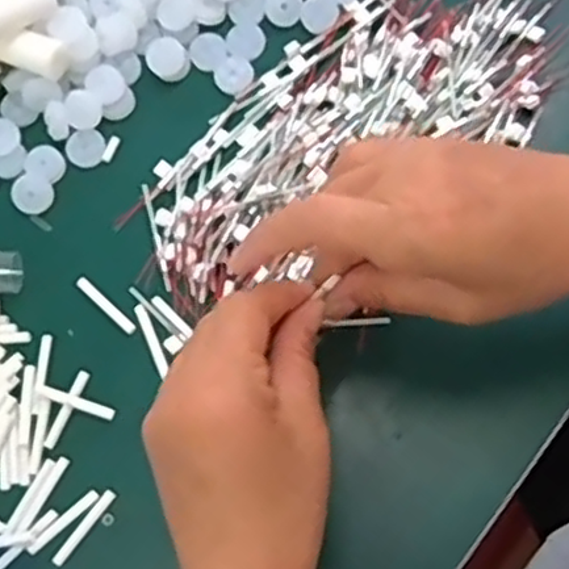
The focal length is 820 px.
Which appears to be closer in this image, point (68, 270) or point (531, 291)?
point (531, 291)

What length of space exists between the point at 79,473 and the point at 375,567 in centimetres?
14.7

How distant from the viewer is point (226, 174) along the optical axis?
42.8 cm

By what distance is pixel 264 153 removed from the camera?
42.9 cm

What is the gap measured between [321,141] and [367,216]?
144 mm

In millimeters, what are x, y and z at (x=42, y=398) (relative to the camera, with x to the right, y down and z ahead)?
(-119, 56, 404)

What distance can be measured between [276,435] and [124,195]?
0.204m

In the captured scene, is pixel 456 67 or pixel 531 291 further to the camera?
pixel 456 67

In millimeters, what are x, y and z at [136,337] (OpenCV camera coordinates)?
(-75, 27, 414)

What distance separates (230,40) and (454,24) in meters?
0.121

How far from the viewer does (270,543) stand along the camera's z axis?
279mm

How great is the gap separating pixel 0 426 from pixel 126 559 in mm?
90

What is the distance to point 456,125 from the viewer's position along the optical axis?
420mm

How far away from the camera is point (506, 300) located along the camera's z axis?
0.299 metres

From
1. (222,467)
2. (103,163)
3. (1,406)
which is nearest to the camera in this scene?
(222,467)

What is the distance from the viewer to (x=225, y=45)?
460 mm

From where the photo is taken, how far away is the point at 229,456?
0.277 metres

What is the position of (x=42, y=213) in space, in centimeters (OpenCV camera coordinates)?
(-12.9, -3.8, 44.1)

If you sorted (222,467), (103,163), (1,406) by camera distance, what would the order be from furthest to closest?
1. (103,163)
2. (1,406)
3. (222,467)

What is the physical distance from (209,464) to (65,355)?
16.1cm

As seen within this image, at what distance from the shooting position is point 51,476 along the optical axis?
39.7 centimetres

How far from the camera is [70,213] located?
44.2 centimetres

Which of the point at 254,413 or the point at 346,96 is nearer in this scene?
the point at 254,413
